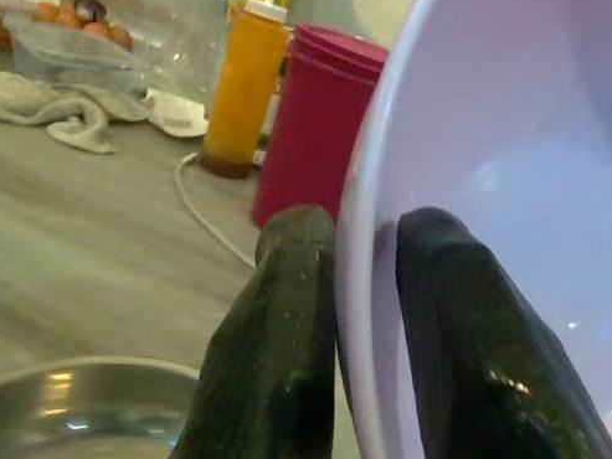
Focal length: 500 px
Input: What's the depth to the point at (188, 215) in m? Return JSON.
Output: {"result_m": 0.432}
Input: Range to the point at (55, 245) in m? Return JSON.
Output: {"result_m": 0.333}
Input: Camera distance of the point at (171, 154) in m? Return JSON.
Output: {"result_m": 0.533}
Input: What is the Euclidean distance between the point at (171, 154) and the point at (286, 221) in m? Return JSON.
Output: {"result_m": 0.479}
Input: From the point at (188, 215), how far is the point at (166, 41) in m? Return JSON.
Output: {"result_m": 0.417}
Input: Is the camera more than 0.46 m away from the point at (52, 458)? Return JSON.
Output: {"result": false}
